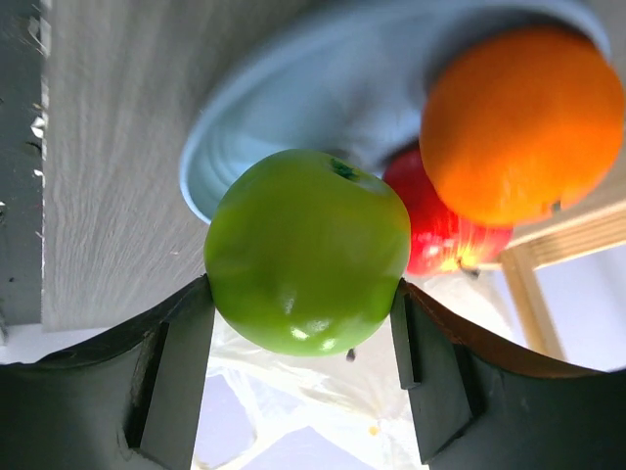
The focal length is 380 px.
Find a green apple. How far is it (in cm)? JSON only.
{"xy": [308, 265], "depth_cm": 11.3}
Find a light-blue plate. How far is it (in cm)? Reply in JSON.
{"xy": [323, 78], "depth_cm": 15.4}
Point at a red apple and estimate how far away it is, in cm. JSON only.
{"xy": [440, 236], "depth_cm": 20.1}
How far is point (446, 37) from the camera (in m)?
0.142
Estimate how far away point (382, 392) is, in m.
0.356
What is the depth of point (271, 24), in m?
0.134
